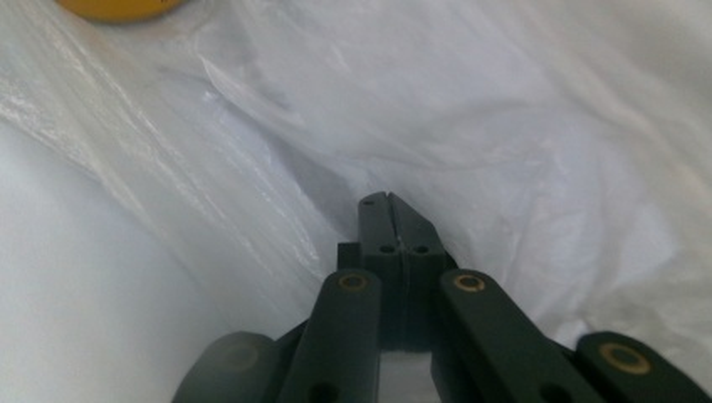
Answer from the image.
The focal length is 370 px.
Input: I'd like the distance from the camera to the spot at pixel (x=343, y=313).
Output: 6.3 cm
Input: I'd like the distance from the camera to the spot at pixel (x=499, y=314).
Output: 6.3 cm
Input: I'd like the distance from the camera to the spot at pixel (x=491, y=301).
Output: 6.7 cm
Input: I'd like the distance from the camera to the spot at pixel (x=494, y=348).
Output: 5.5 cm
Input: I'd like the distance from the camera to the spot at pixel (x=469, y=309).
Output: 6.5 cm
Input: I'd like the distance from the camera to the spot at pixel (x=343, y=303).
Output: 6.6 cm
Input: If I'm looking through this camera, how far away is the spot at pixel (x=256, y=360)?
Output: 5.5 cm
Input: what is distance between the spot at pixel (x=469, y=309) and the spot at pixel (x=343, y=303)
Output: 2.2 cm
